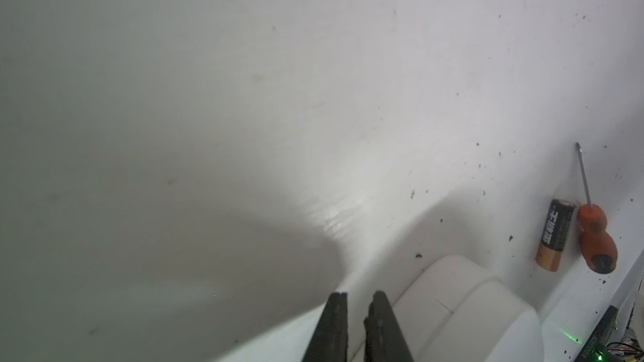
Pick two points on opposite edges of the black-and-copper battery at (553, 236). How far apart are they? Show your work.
Physical span: about 5.0 cm
Edge pixels: (544, 268), (564, 200)
Span in the image = sqrt((564 - 544)^2 + (268 - 200)^2) = 71 px
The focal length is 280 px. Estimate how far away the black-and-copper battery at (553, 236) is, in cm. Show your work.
Distance = focal length * physical span / span in the image = 280 * 5.0 / 71 = 19.7 cm
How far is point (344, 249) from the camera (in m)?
0.098
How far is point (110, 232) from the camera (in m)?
0.059
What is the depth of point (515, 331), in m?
0.106
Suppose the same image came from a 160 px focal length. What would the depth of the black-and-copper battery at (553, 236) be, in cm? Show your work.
Distance = focal length * physical span / span in the image = 160 * 5.0 / 71 = 11.3 cm
